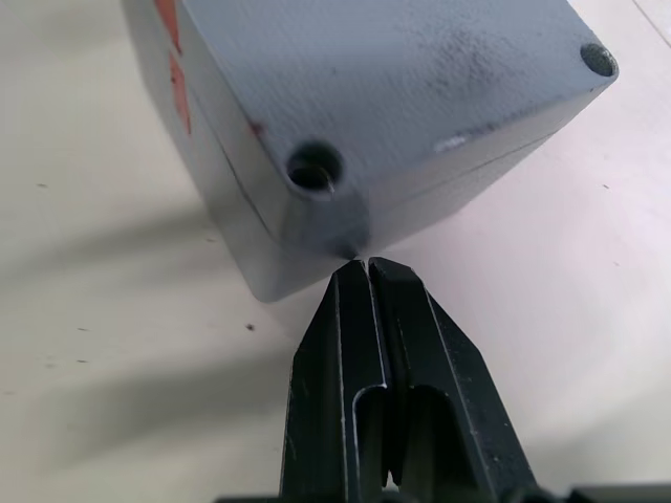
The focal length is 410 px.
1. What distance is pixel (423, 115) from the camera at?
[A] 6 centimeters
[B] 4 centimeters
A
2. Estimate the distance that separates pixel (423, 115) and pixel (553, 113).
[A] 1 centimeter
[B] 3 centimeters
B
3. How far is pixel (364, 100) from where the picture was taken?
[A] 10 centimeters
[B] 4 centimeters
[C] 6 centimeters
C
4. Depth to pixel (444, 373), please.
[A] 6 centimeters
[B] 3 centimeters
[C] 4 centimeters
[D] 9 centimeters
A
